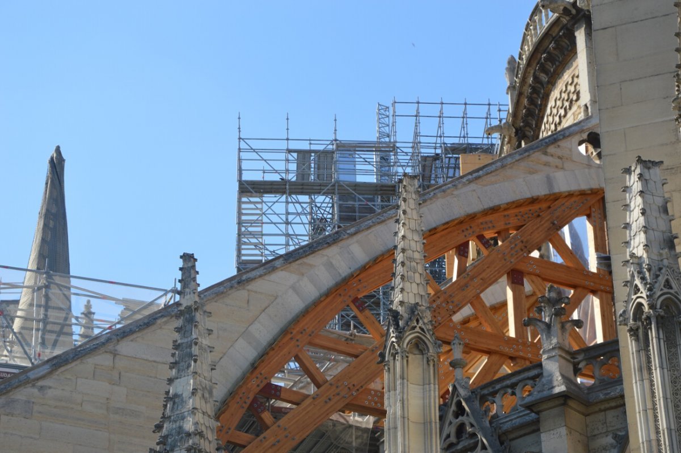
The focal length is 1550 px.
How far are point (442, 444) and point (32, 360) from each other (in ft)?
35.7

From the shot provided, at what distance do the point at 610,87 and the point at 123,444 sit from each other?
6.99m

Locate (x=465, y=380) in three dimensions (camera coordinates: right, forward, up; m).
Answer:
(1.19, 14.82, -1.47)

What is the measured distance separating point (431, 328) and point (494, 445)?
8.66 feet

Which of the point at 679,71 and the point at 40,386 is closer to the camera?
the point at 679,71

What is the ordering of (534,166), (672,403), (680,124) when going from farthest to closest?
(534,166) → (680,124) → (672,403)

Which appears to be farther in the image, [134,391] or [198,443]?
[134,391]

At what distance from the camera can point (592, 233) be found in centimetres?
2112

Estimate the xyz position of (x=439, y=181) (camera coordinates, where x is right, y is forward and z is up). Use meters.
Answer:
(2.36, 36.84, 1.07)

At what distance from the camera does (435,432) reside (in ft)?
37.1

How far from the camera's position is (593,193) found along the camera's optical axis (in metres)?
21.1

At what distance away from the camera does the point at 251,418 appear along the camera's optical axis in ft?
67.3

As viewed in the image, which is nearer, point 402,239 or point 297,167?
point 402,239

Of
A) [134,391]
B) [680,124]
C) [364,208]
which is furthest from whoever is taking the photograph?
[364,208]

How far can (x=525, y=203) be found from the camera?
2075cm

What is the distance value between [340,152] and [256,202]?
8.42 feet

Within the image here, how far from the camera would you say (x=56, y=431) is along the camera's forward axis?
16.5m

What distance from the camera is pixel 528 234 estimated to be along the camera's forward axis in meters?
20.6

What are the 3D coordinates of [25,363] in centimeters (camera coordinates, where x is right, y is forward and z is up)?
(-495, 2439, -216)

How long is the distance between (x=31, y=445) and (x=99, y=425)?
2.53 feet

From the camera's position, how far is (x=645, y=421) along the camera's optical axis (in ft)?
33.0

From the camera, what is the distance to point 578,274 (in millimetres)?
20250

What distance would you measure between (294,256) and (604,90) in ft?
23.0
